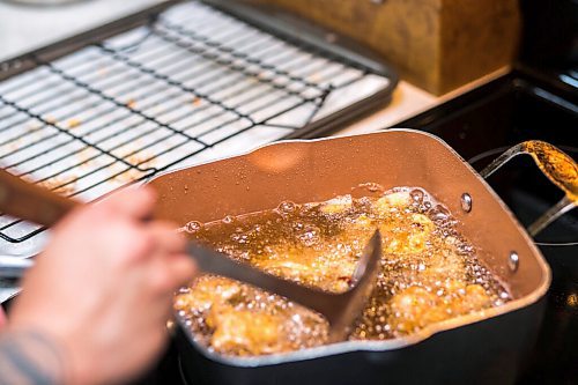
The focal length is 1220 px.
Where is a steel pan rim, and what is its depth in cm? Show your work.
Location: (379, 343)
Opposite edges: (178, 319), (539, 253)
Span in pixels = sqrt((539 - 178)^2 + (319 - 253)^2) = 367 px
Real span ≈ 23.0 cm
Depth = focal length * real span / span in pixels = 1220 * 23.0 / 367 = 76.5 cm
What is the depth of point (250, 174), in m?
0.95
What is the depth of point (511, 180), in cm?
108.8
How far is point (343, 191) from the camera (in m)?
0.97
